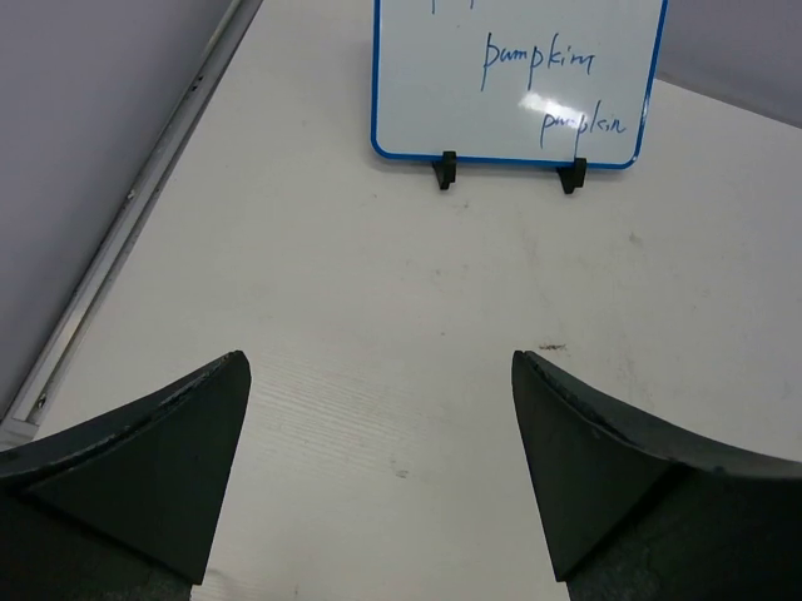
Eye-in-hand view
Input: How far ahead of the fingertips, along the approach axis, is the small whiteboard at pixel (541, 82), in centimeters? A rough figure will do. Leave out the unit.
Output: 41
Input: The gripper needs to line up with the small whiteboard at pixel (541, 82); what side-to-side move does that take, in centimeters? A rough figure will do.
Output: right: 14
